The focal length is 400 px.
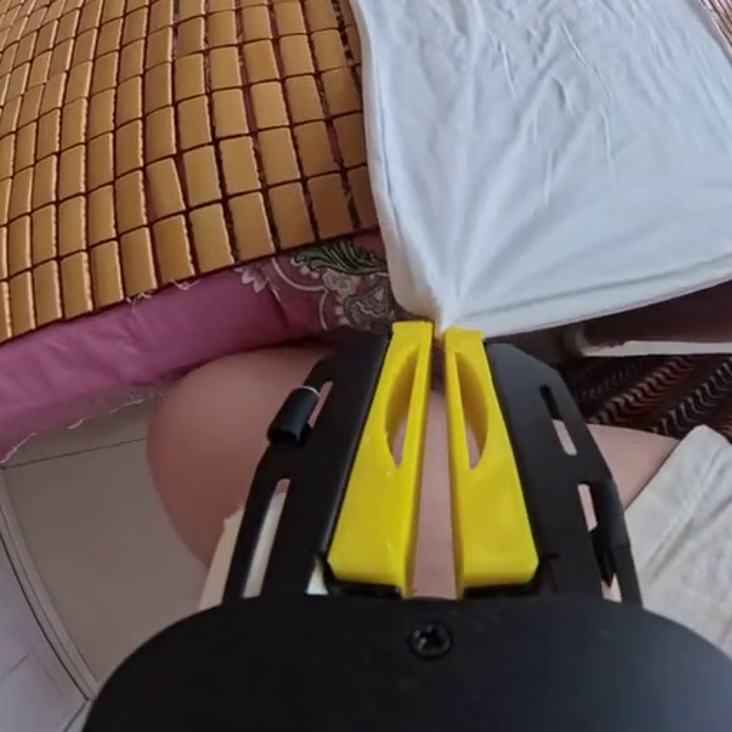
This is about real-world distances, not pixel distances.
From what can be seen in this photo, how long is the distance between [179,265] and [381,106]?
17.7cm

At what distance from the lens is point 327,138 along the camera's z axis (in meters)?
0.258

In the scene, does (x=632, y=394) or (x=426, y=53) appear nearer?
(x=426, y=53)

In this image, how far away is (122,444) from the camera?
807 mm

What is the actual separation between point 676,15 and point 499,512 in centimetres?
62.2

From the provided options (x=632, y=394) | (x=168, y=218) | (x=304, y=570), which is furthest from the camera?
(x=632, y=394)

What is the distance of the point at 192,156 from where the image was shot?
0.250m

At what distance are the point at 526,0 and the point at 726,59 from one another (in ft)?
1.027

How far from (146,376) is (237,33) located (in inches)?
11.06

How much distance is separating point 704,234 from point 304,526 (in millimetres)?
398

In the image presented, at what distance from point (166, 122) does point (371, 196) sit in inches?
6.62

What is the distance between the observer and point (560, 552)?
0.061 meters

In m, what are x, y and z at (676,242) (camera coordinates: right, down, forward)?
(0.262, -0.102, 0.263)

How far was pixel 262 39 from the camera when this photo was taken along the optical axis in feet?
0.846

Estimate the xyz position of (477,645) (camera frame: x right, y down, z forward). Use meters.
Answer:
(0.014, 0.039, 0.048)

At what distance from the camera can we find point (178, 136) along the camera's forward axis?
9.89 inches

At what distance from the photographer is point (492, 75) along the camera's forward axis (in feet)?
0.847

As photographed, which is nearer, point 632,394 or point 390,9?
point 390,9

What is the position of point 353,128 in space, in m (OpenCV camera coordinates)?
(-0.015, -0.169, 0.259)

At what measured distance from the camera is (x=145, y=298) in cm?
25.6

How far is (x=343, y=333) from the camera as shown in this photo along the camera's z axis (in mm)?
292

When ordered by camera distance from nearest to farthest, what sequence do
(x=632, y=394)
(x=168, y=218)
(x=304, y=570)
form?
(x=304, y=570)
(x=168, y=218)
(x=632, y=394)
